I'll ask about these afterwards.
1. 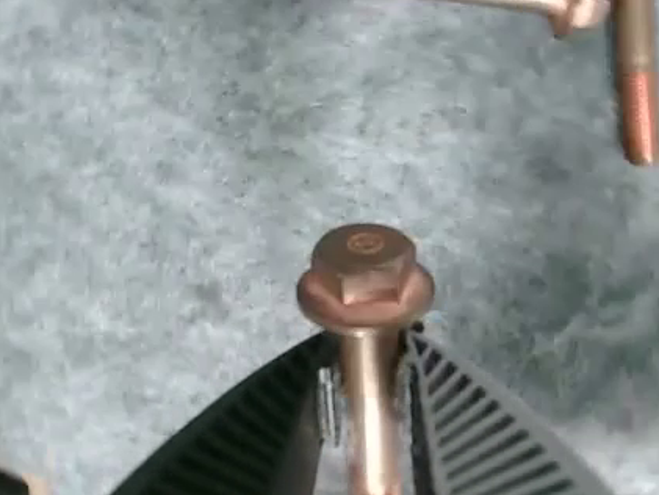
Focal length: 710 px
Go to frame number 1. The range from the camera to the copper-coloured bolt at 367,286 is 10.8 cm.
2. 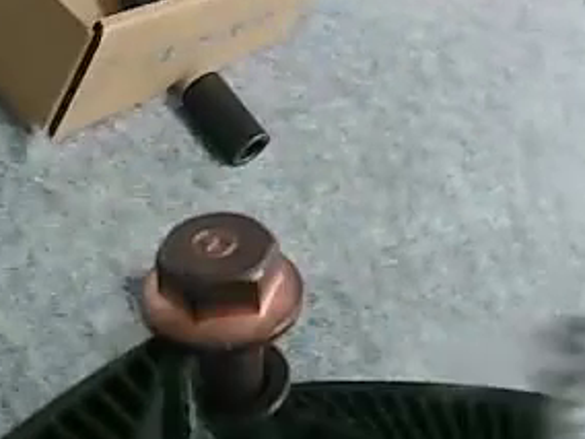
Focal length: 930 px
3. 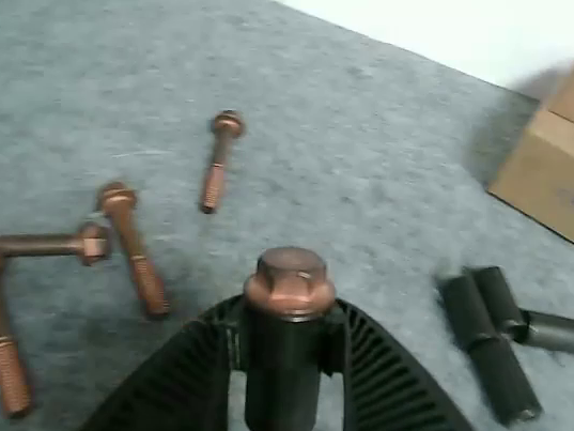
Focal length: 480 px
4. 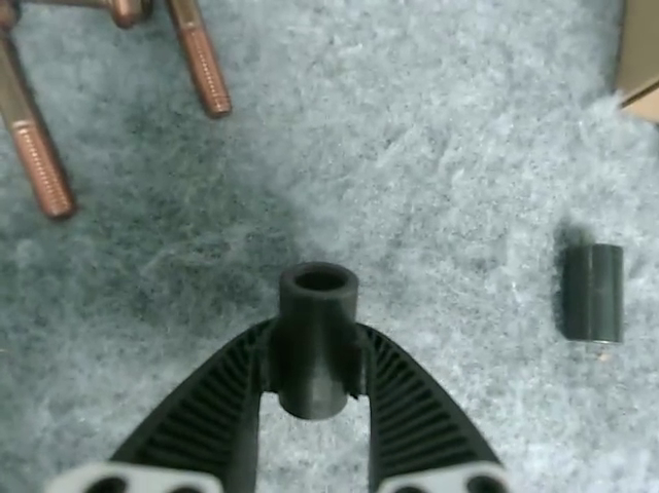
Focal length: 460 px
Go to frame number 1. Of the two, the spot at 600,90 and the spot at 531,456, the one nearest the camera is the spot at 531,456.
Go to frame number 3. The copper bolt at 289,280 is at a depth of 11.0 cm.
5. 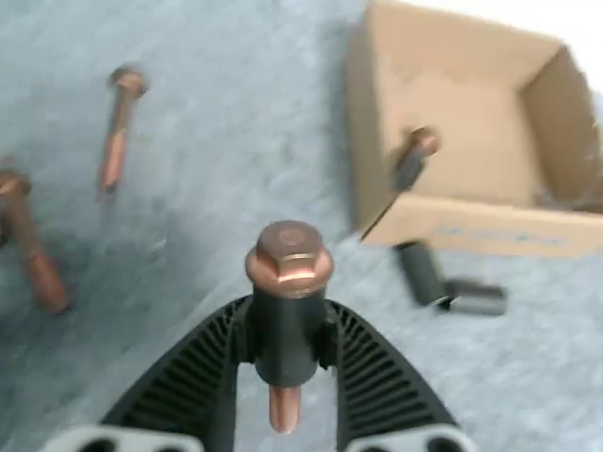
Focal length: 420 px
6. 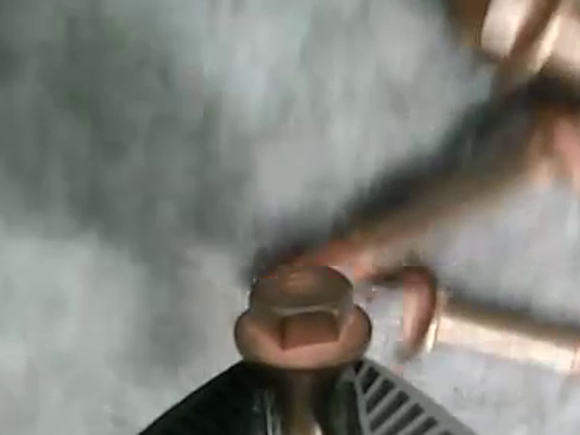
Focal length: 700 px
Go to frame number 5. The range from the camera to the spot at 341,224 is 25.6 cm.
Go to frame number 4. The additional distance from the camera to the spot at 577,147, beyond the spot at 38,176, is 4.3 cm.
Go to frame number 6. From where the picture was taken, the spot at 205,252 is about 14.0 cm away.
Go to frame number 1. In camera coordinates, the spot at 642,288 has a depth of 20.3 cm.
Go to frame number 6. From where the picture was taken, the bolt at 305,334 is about 10.6 cm away.
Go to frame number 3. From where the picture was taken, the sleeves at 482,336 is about 21.7 cm away.
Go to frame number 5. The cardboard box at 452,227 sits 23.7 cm from the camera.
